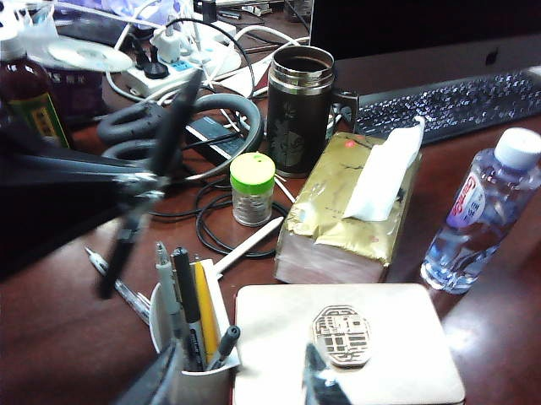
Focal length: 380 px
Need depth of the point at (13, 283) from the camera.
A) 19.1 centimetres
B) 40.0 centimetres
B) 40.0 centimetres
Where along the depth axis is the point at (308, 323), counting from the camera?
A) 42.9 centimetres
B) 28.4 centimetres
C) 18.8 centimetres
B) 28.4 centimetres
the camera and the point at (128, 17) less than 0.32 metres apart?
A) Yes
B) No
B) No
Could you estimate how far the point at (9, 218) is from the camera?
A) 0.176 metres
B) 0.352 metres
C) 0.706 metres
A) 0.176 metres
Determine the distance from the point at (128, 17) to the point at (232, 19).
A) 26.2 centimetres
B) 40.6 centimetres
A) 26.2 centimetres
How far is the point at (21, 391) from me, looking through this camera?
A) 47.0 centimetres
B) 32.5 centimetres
B) 32.5 centimetres
